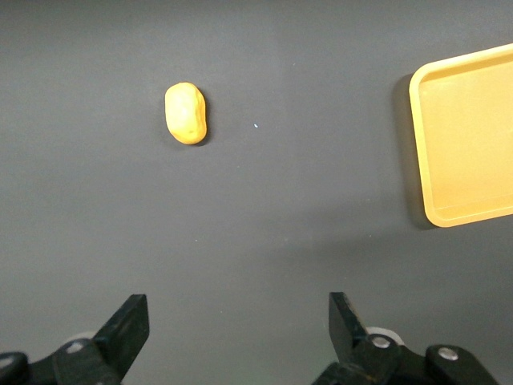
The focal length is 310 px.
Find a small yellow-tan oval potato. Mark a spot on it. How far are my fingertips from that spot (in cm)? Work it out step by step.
Where the fingertips would meet: at (239, 313), depth ≈ 16.4 cm
Small yellow-tan oval potato: at (186, 119), depth ≈ 46.9 cm
Forward = object depth - fingertip depth = 46.9 - 16.4 = 30.5 cm
Right of the fingertips ≈ -9.9 cm
Down from the fingertips ≈ -17.7 cm
Total distance = √(forward² + right² + down²) = √(30.5² + (-9.9)² + (-17.7)²) = 36.6 cm
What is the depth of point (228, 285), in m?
0.568
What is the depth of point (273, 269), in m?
0.561
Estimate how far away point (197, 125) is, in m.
0.476
